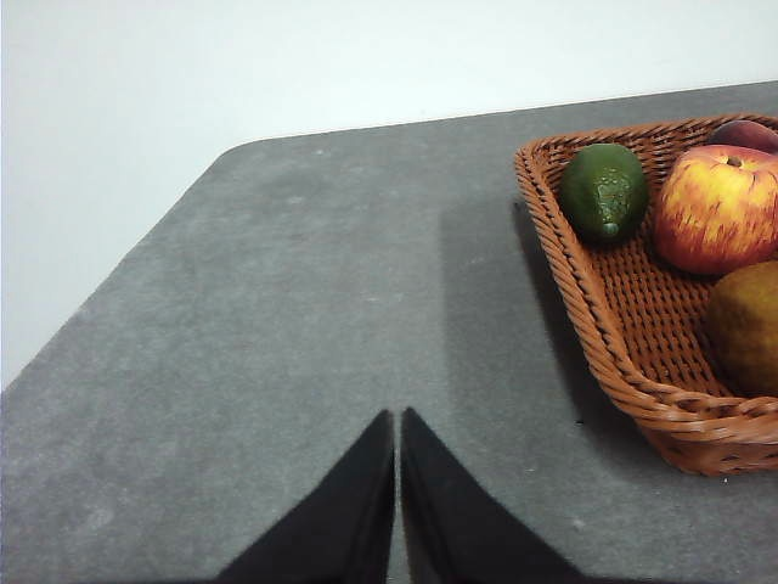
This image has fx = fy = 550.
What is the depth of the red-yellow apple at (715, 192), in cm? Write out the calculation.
True size ≈ 7.6 cm
Endpoints: (715, 144), (715, 274)
Apparent size = 274 - 144 = 130 px
Distance from the camera = focal length × true size / apparent size = 550 × 7.6 / 130 = 32.2 cm
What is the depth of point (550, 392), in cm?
28.5
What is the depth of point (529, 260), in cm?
39.5
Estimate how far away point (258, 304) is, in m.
0.392
